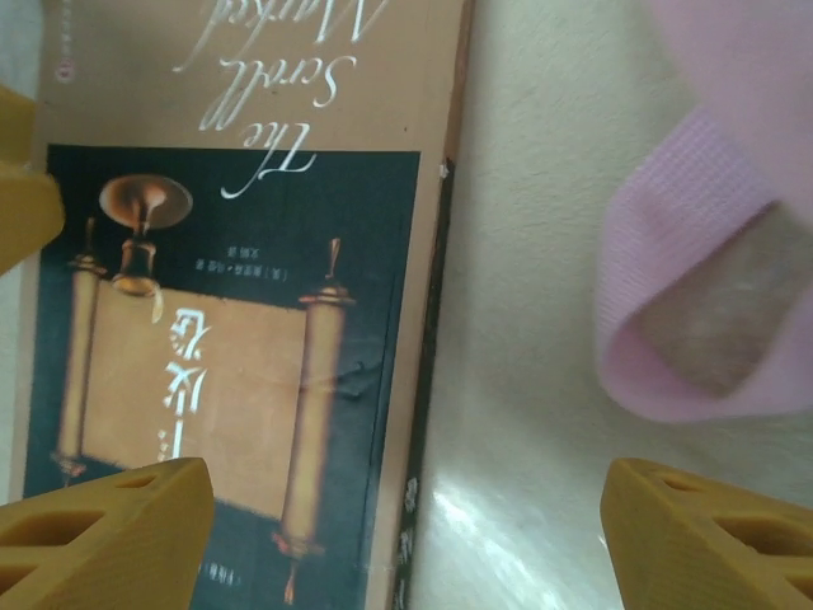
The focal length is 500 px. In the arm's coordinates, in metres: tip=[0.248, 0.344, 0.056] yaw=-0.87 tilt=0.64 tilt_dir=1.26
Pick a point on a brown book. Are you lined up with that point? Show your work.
Brown book: at (230, 301)
Spot straight below the gripper: (466, 440)
Error right in the image ≈ -0.066 m
Error up in the image ≈ 0.038 m
Image right, in the arm's axes = (cos(yaw), sin(yaw)) = (cos(-0.87), sin(-0.87)) = (0.645, -0.764)
Image up, in the arm's axes = (-sin(yaw), cos(yaw)) = (0.764, 0.645)
Move = error right × image right + error up × image up = -0.066 × (0.645, -0.764) + 0.038 × (0.764, 0.645) = (-0.014, 0.075) m
Goal = tip + move = (0.248, 0.344) + (-0.014, 0.075) = (0.234, 0.419) m
Length of the move = √((-0.014)² + 0.075²) = 0.076 m
Lined up (within 0.02 m)? 0.076 ≥ 0.02, so no
